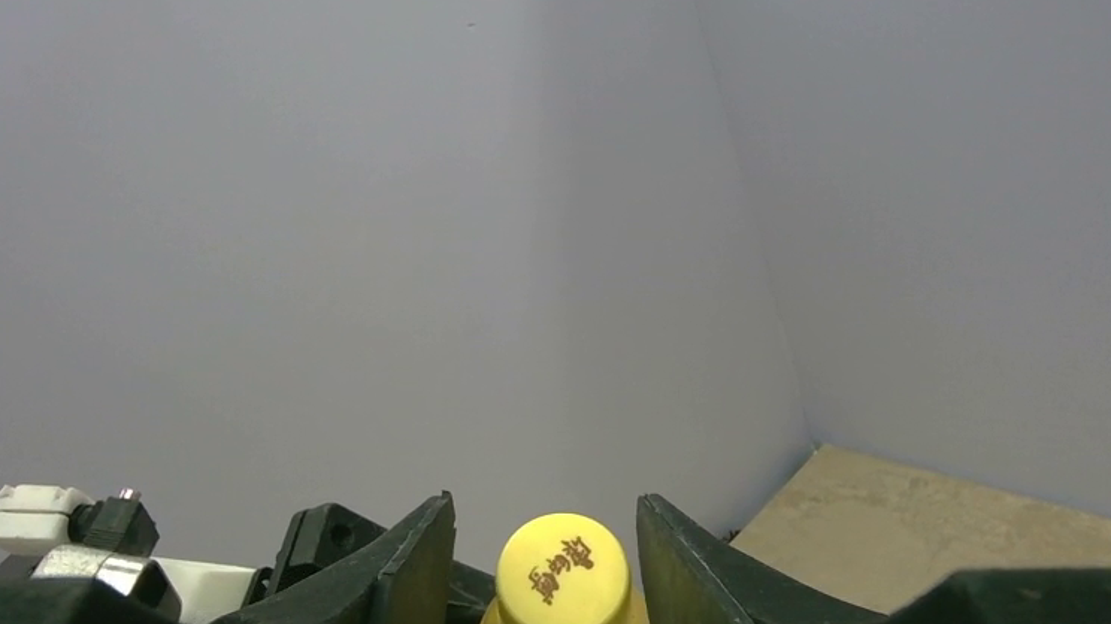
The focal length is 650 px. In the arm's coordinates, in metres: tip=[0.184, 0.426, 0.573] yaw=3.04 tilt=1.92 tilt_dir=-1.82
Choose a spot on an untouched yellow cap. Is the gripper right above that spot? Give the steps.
Untouched yellow cap: pixel (563, 573)
Going straight down, the gripper lands at: (553, 532)
Offset right in the picture ≈ 0.000 m
Offset up in the picture ≈ -0.009 m
Picture right, in the arm's axes = (cos(yaw), sin(yaw)) = (cos(3.04), sin(3.04)) = (-0.995, 0.101)
Picture up, in the arm's axes = (-sin(yaw), cos(yaw)) = (-0.101, -0.995)
Move = offset right · picture right + offset up · picture up = 0.000 · (-0.995, 0.101) + (-0.009) · (-0.101, -0.995) = (0.001, 0.009) m
Goal = tip + move = (0.184, 0.426) + (0.001, 0.009) = (0.185, 0.435) m
Distance to move = √(0.001² + 0.009²) = 0.009 m
Lined up (within 0.02 m)? 0.009 < 0.02, so yes
